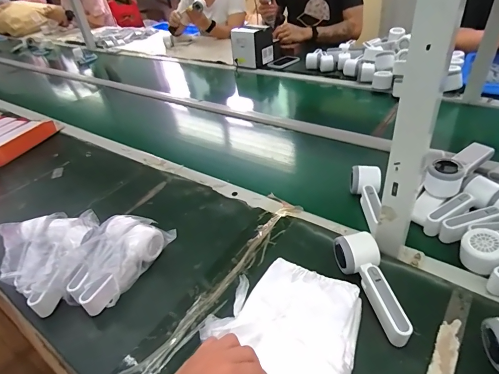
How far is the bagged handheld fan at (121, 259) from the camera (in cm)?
57.5
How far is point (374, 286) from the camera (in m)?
0.451
